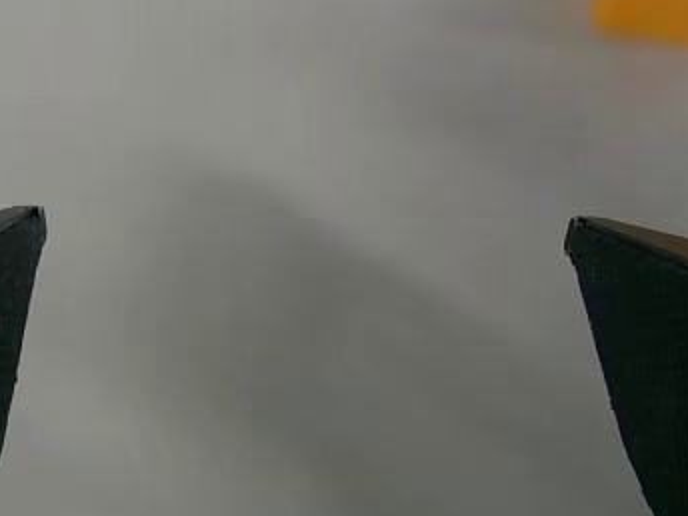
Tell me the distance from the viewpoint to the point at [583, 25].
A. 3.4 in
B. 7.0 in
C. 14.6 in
B

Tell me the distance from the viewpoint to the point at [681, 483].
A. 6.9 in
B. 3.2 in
B

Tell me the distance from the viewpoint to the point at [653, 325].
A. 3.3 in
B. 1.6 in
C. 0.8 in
A

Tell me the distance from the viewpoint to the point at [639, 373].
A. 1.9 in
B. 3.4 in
B

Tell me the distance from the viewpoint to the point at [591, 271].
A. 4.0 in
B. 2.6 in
A

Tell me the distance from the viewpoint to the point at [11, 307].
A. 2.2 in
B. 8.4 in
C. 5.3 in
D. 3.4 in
D

